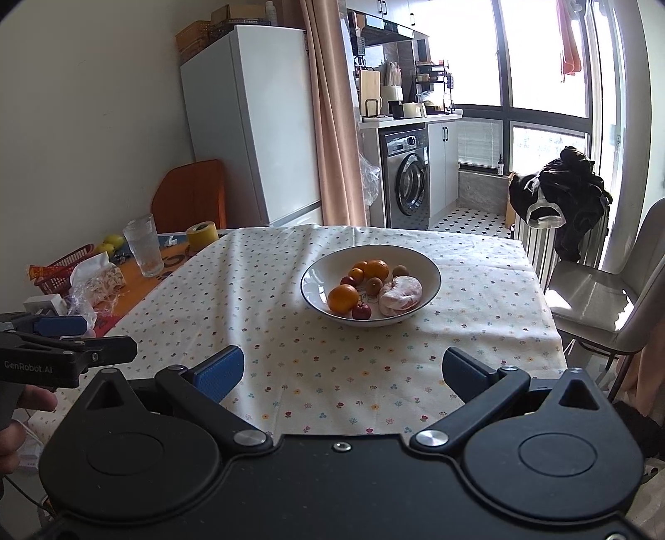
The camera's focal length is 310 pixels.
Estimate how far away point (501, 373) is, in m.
0.09
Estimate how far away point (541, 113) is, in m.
1.99
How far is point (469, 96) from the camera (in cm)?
240.9
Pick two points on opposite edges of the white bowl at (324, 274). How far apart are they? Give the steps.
Actual size ≈ 20.3 cm
Edge pixels: (300, 285), (440, 285)
Size in pixels = 440 − 300 = 140 px
